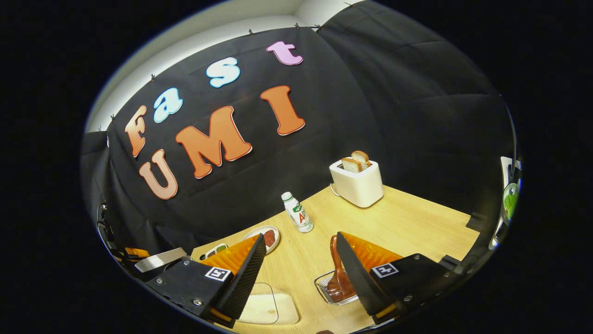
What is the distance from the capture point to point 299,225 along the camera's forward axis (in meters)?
0.494

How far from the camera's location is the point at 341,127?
30.40 inches

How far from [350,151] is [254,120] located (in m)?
0.563

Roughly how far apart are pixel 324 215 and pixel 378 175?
279 millimetres

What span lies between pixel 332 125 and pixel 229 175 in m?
0.640

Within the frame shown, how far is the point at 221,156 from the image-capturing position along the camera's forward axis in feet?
2.275

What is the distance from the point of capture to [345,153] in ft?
2.662

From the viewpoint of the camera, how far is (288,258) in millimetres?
416

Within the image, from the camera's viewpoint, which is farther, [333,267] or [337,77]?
[337,77]

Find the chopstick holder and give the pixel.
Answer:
(324,290)

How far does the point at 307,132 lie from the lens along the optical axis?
0.755m

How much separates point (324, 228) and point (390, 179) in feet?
2.074

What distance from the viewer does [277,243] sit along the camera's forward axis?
0.514 meters

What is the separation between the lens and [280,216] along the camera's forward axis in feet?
2.317

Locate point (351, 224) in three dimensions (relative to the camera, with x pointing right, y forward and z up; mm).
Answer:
(183, 459, -214)

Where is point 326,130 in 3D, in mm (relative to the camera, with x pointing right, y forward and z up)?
(152, 770, 242)

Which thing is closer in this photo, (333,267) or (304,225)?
(333,267)

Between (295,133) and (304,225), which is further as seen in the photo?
(295,133)

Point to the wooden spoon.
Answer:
[337, 273]
